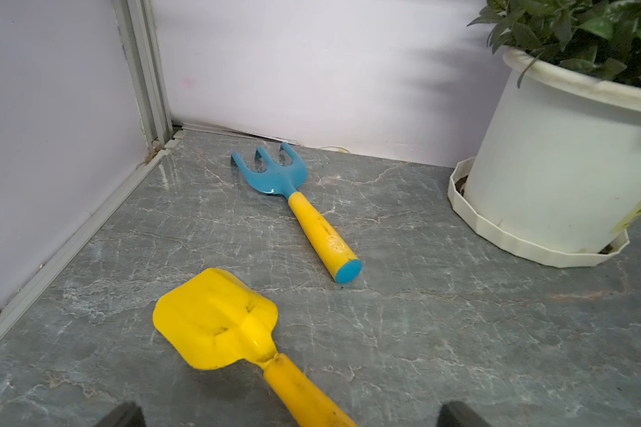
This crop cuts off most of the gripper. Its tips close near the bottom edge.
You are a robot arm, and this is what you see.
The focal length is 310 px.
In the approach direction, what's the distance between the fingertips and the potted plant at (606, 123) in cm?
Moving straight along its axis, the tool tip reaches the level of the potted plant at (606, 123) after 15.6 cm.
How far past the fingertips, in the pointing direction, is the yellow shovel at (215, 320) in cm?
Looking down the gripper's axis, the fingertips are behind the yellow shovel at (215, 320) by 9.5 cm.
Is the yellow shovel at (215, 320) left or right of the gripper, and by how much in cm?
With respect to the gripper tips, the lateral displacement of the yellow shovel at (215, 320) is 4.5 cm left.
By how much, and which way, is the potted plant at (606, 123) off to the side of the gripper in cm?
To be in line with the potted plant at (606, 123), the fingertips should slide 21.6 cm right.
